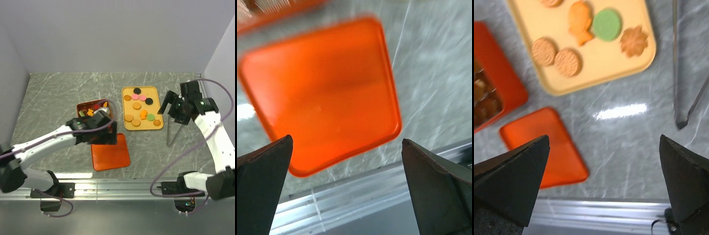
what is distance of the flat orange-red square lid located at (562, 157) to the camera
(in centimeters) Estimated at 44.2 centimetres.
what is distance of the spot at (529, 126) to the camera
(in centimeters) The camera is 44.9 centimetres from the spot at (529, 126).
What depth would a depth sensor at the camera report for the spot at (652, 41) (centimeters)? The depth is 27.3 centimetres.
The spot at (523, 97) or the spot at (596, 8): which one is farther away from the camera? The spot at (523, 97) is the farther one.
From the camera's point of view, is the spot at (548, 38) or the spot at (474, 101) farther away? The spot at (474, 101) is farther.
